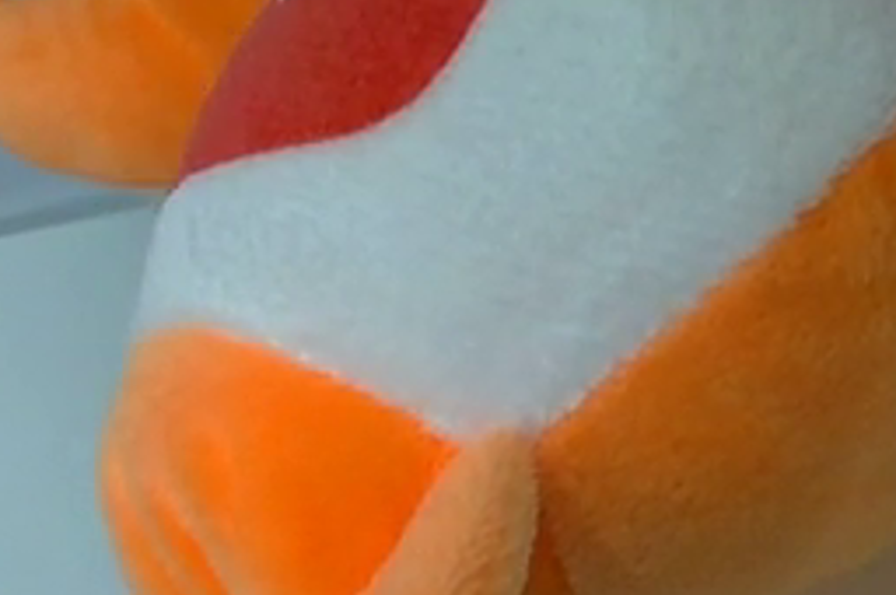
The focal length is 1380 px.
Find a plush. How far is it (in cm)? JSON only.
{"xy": [687, 159], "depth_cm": 11.3}
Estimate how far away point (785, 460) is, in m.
0.120
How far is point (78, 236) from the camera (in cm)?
69.3
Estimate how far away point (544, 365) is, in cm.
11.7
